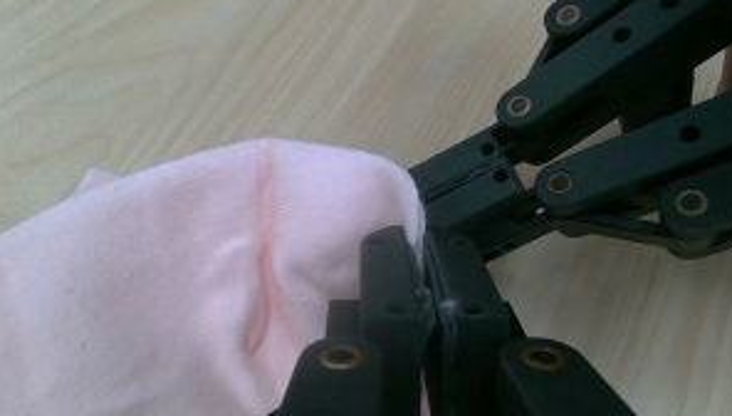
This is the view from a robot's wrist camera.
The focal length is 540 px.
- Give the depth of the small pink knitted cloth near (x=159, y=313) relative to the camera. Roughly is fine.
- 9 cm
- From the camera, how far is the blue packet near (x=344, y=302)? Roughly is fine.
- I can't find the blue packet in this picture.
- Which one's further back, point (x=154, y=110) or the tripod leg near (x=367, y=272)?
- I can't answer that: there isn't a tripod leg in the photo.
